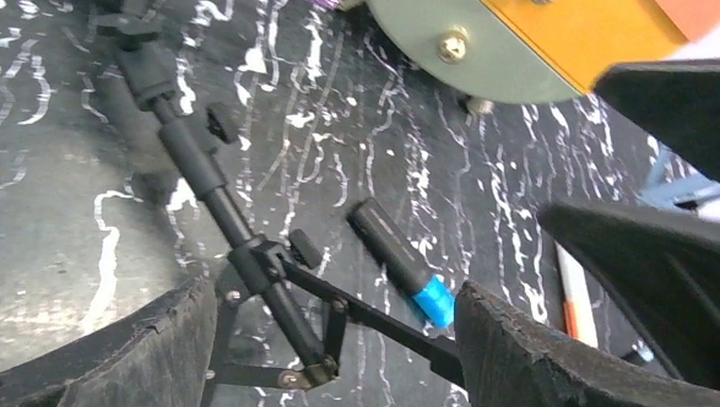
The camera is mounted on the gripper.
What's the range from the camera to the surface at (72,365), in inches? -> Close to 3.2 in.
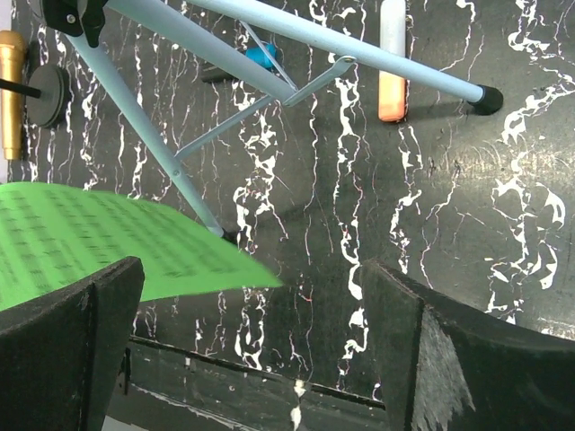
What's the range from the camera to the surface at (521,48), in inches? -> Close to 13.2 in.
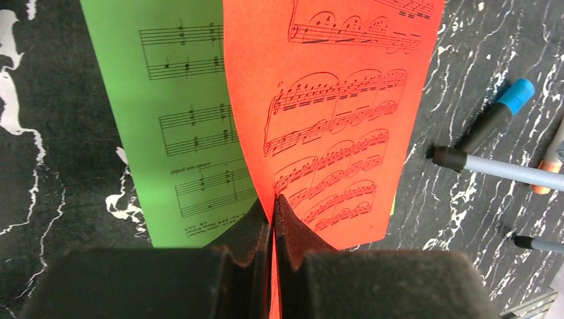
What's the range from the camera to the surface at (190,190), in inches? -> Close to 7.0 in.
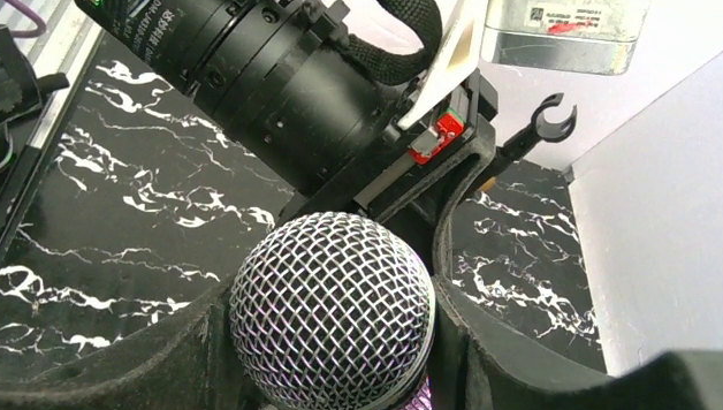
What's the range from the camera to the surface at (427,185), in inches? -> Close to 6.9 in.
